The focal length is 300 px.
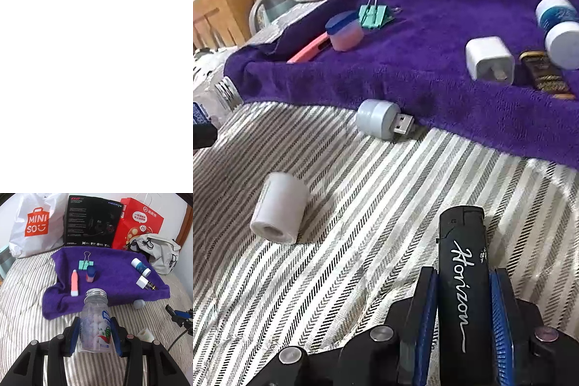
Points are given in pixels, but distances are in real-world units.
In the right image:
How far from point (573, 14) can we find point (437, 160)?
16.1cm

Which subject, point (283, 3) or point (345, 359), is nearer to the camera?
point (345, 359)

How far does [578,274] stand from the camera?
0.362 feet

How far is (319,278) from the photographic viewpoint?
151mm

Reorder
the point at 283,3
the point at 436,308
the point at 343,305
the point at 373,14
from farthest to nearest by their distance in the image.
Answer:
1. the point at 283,3
2. the point at 373,14
3. the point at 343,305
4. the point at 436,308

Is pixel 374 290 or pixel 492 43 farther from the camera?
pixel 492 43

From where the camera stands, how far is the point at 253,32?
53.2cm

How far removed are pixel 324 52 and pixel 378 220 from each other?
21.6 cm

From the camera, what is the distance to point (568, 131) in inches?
4.88

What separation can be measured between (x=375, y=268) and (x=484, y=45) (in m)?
0.154

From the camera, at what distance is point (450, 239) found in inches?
4.91

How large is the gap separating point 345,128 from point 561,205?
0.150 meters

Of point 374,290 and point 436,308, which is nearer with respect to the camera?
point 436,308

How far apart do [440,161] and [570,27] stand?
0.134 meters

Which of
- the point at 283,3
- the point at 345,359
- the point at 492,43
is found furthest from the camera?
the point at 283,3

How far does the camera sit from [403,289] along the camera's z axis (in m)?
0.134

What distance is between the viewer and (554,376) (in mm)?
53

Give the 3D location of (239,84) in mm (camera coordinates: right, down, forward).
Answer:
(-159, -110, 274)

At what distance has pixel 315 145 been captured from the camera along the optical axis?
211 millimetres

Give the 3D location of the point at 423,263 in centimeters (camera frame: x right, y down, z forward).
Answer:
(1.7, 3.3, 13.8)

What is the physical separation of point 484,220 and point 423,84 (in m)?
0.082

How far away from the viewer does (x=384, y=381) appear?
0.067 m

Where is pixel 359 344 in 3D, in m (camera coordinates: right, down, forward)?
(-0.009, 0.041, 0.076)
